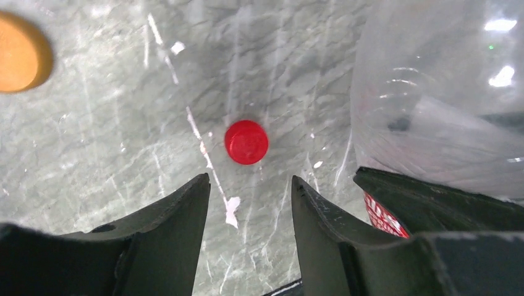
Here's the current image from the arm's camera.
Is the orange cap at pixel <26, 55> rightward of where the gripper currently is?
Nope
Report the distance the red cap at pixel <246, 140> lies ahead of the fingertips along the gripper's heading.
43 millimeters
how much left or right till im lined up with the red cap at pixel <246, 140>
5 millimeters left
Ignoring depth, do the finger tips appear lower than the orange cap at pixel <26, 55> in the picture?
Yep
